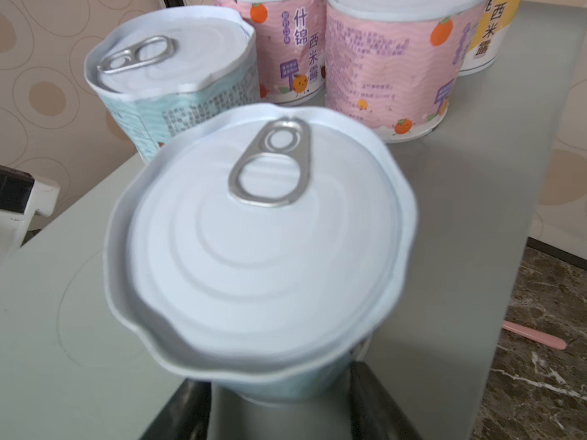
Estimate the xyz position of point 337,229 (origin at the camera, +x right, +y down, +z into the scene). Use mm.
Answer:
(10, 2, 69)

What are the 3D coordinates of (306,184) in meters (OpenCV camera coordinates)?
(0.003, -0.009, 0.078)

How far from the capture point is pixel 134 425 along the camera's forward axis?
0.097 m

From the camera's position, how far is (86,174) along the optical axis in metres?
0.614

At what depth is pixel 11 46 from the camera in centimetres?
43.8

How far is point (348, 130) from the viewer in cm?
8.9

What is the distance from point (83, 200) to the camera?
16.0 centimetres

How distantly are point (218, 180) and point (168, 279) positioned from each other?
0.031 meters

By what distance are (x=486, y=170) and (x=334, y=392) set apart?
0.128 m

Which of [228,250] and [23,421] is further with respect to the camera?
[23,421]

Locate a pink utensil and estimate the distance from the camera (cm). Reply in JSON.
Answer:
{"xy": [535, 337], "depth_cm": 41.6}

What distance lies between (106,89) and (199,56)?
4.0cm

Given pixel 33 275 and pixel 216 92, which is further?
pixel 33 275

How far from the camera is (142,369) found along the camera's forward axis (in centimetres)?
10.8

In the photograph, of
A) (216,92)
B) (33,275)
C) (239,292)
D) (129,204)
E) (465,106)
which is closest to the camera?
(239,292)

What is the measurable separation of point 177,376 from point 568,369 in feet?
1.765

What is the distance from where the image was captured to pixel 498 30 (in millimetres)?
178

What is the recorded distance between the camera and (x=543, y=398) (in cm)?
38.9
